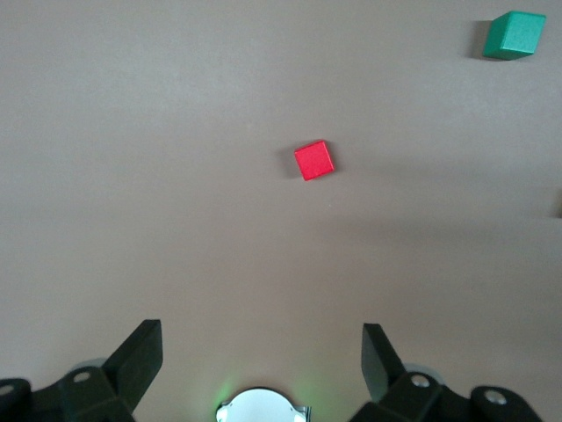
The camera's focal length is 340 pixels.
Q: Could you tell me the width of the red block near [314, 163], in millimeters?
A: Looks like 49 mm.
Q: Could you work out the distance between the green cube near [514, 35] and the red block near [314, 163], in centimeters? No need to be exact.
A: Roughly 32 cm.
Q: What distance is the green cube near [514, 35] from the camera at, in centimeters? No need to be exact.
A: Somewhere near 47 cm.
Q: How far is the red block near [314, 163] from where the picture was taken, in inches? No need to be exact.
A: It's 21 in away.
